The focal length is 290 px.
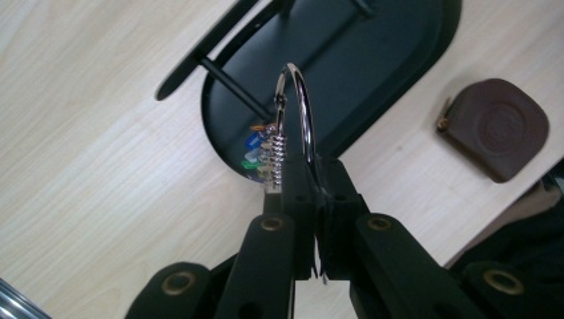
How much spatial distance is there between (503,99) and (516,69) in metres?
0.059

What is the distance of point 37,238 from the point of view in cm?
29.8

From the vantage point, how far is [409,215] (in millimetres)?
338

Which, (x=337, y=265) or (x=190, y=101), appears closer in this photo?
(x=337, y=265)

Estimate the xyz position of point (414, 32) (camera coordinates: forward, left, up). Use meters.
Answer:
(0.308, -0.142, 0.137)

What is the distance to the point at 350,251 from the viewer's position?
0.269 ft

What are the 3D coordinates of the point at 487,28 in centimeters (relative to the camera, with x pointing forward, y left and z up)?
(31.8, -22.8, 14.6)

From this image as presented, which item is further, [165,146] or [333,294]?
[333,294]

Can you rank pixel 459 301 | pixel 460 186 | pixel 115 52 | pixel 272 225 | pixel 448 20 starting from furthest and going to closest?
pixel 460 186
pixel 448 20
pixel 115 52
pixel 272 225
pixel 459 301

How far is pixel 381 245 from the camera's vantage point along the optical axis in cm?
6.5

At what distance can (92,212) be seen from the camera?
11.83 inches

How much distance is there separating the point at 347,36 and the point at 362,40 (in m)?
0.016

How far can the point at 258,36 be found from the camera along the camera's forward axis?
0.958 ft

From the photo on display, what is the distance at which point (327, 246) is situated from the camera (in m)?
0.082

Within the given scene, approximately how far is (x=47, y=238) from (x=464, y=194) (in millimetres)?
467

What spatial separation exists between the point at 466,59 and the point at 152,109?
34.5 cm

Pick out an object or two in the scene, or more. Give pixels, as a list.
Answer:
- metal key ring [297, 113]

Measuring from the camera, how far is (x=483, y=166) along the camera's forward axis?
32.2 cm
